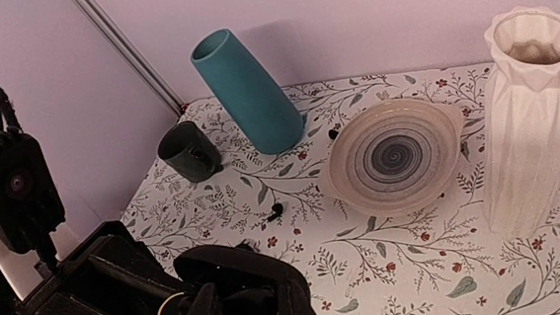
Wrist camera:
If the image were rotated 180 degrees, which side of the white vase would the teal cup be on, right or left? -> Right
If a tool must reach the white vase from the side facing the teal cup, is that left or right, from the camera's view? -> Left
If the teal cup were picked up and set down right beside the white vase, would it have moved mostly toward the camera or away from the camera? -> Toward the camera
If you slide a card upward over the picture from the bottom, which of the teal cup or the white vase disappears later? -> The white vase
